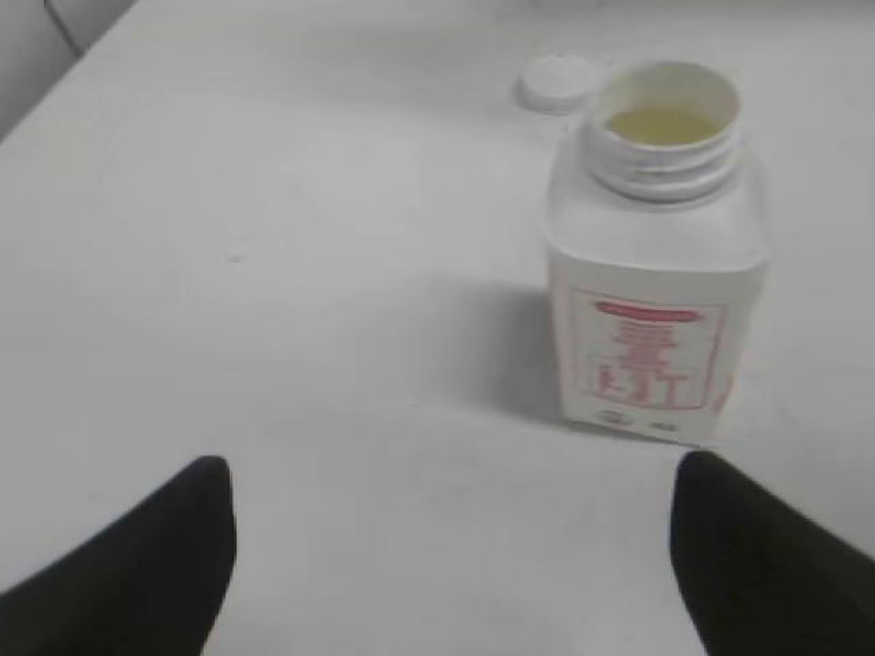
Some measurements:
Q: How much farther forward along the gripper's pointing direction is the bottle than the fingertips, in centimetres? Round it. Write numbers in words.
A: Six centimetres
Q: How much should the hand move in the plane perpendicular to the gripper's axis to point right at the bottle, in centimetres? Round it. Write numbers in words.
A: Right: five centimetres; up: three centimetres
